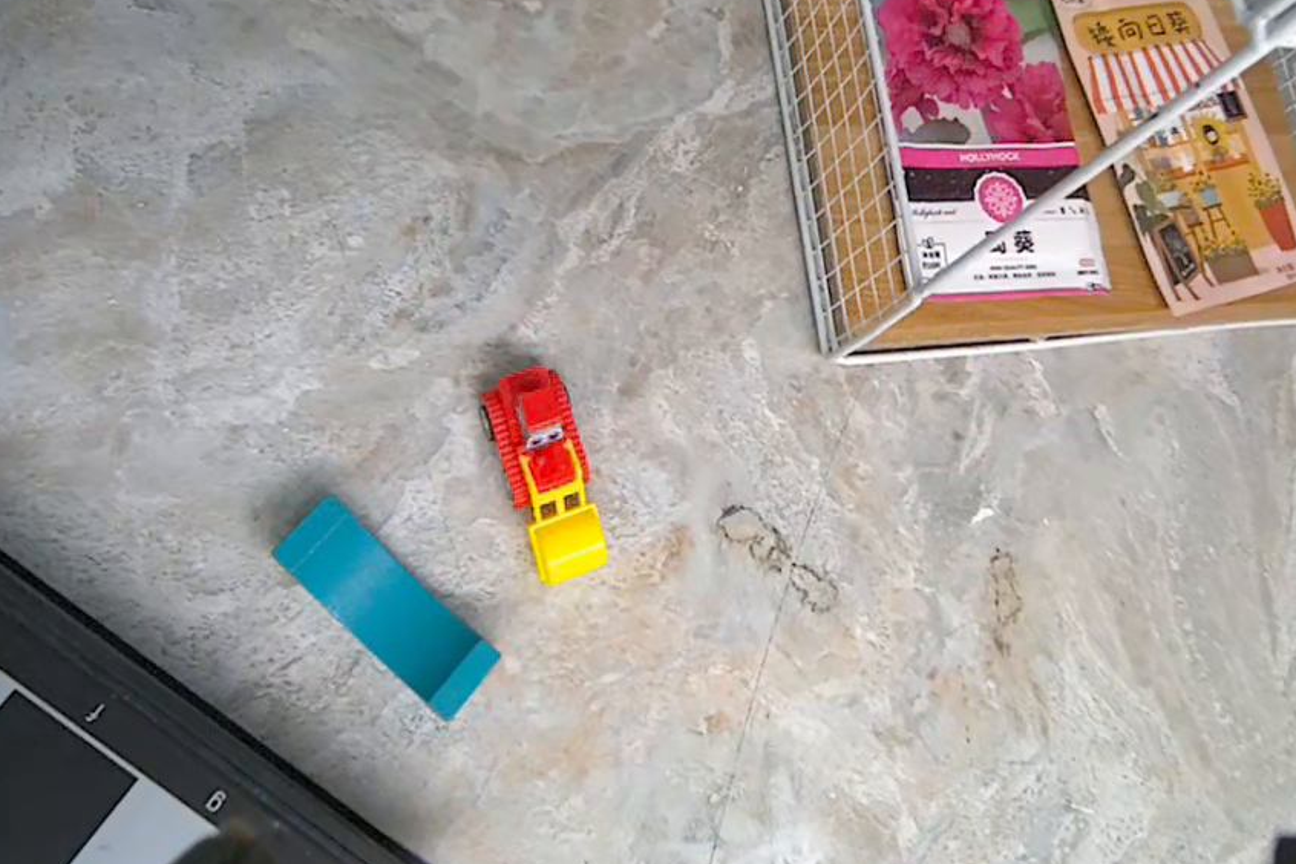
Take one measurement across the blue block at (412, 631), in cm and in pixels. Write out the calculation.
Real size ≈ 7.5 cm
Edges: (301, 526), (474, 690)
Size in the image = sqrt((474 - 301)^2 + (690 - 526)^2) = 238 px
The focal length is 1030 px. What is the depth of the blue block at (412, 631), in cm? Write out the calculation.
Distance from the camera = focal length * real size / size in the image = 1030 * 7.5 / 238 = 32.5 cm
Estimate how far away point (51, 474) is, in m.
0.331
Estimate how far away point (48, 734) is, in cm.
28.0
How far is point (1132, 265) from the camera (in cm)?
50.6
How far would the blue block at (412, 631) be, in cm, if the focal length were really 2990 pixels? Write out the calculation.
Distance from the camera = focal length * real size / size in the image = 2990 * 7.5 / 238 = 94.2 cm
